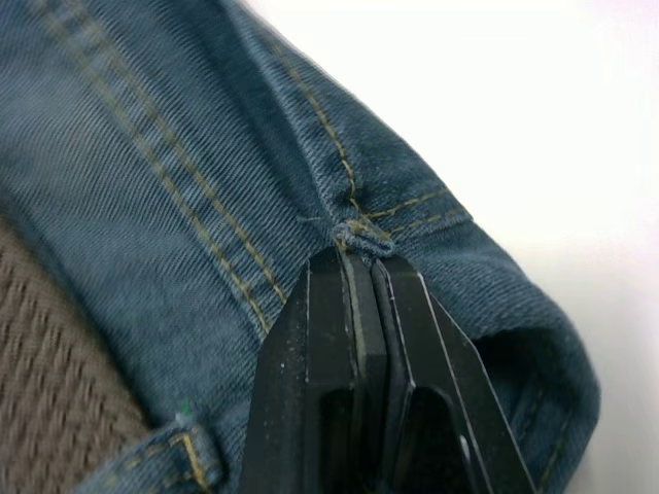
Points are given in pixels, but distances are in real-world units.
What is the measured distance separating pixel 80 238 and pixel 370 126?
0.081 m

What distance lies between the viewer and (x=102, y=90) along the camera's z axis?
109mm

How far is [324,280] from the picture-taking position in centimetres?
7.4

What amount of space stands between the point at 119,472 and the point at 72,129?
0.086 metres

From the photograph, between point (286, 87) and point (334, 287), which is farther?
point (286, 87)

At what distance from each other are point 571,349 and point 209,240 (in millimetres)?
81

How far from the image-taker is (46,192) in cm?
10.7

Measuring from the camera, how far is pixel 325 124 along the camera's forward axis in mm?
96

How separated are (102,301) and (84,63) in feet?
0.216

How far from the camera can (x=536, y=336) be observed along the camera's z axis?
0.252 feet

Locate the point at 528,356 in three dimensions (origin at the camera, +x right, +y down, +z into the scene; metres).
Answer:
(0.039, 0.022, 0.079)

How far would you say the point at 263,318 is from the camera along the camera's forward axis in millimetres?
90

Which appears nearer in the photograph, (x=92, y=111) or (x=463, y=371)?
(x=463, y=371)

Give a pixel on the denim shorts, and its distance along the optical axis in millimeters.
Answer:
[185,154], 102 millimeters

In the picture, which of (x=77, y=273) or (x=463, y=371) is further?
(x=77, y=273)

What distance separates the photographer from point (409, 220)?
0.096 m

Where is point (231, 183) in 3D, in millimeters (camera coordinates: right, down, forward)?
(-24, -15, 101)

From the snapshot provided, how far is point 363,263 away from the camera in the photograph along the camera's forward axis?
83 mm
